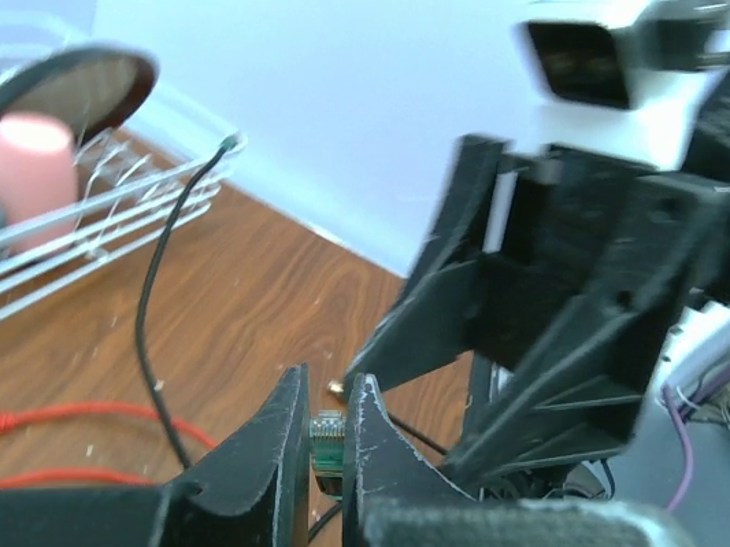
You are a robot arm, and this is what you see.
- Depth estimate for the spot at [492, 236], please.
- 9.4 in
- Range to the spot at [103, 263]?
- 21.2 in
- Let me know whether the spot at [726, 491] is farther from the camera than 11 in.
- Yes
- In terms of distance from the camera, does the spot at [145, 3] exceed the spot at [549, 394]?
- Yes
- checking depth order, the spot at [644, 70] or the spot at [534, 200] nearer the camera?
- The spot at [644, 70]
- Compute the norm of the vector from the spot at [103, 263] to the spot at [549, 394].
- 19.3 in
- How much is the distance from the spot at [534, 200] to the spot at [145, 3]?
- 29.2 in
